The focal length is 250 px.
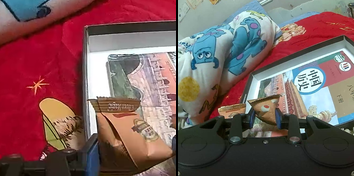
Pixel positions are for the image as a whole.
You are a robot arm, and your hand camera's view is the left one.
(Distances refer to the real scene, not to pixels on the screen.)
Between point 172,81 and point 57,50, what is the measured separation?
15.7cm

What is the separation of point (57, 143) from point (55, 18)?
0.216 m

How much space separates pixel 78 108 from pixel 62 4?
0.600ft

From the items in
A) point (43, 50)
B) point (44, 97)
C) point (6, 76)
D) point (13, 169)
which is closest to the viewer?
point (13, 169)

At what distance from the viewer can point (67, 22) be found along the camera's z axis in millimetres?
384

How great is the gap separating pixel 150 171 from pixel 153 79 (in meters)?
0.115

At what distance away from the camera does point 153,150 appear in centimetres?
12.6

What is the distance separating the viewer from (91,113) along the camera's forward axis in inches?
8.84

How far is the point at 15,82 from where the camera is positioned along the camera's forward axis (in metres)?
0.290

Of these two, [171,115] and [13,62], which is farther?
[13,62]

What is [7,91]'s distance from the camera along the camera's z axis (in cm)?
27.8

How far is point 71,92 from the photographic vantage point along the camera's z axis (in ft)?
0.900

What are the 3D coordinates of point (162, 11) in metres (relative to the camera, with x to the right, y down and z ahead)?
(0.125, -0.131, 0.393)

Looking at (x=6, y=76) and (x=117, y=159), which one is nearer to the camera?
(x=117, y=159)

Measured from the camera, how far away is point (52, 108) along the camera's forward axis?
258mm

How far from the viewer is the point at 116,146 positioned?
13.1cm

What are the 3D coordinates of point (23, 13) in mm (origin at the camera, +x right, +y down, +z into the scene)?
(-96, -105, 336)
